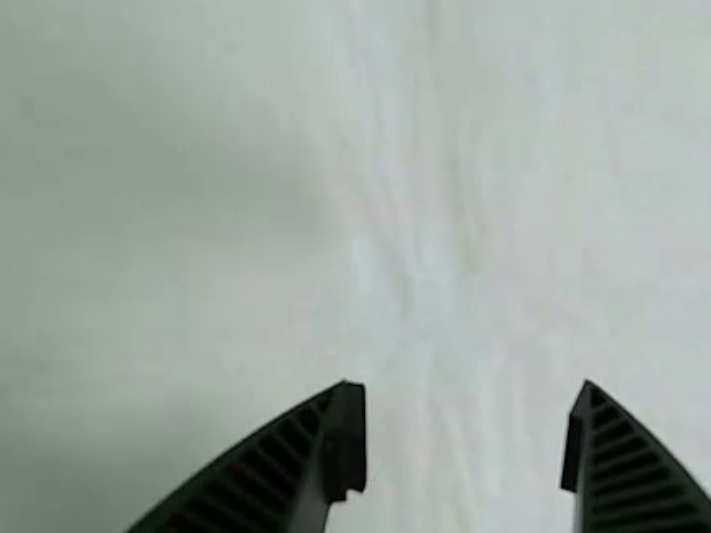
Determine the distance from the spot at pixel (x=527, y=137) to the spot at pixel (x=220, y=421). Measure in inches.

4.4 inches

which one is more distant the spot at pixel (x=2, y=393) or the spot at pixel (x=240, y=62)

The spot at pixel (x=2, y=393)

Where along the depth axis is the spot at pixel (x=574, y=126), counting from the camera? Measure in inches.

6.9 inches

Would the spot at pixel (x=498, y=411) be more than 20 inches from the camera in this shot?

No

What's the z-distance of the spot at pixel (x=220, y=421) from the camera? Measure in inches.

8.0 inches

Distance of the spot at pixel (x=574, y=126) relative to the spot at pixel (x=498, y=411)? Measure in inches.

3.0 inches

